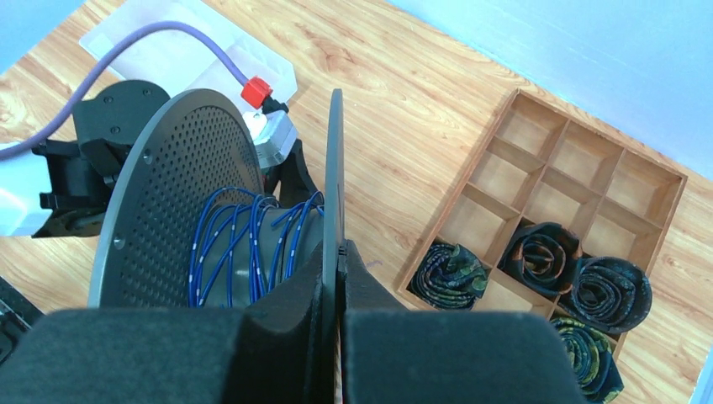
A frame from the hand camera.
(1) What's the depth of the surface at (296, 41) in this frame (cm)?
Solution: 61.1 cm
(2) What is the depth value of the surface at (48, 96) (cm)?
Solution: 57.9 cm
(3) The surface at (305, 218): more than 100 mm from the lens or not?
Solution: yes
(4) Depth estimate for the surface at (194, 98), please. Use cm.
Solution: 15.1 cm
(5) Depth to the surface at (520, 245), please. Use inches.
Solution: 17.6 in
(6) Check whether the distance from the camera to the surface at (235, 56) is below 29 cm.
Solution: no
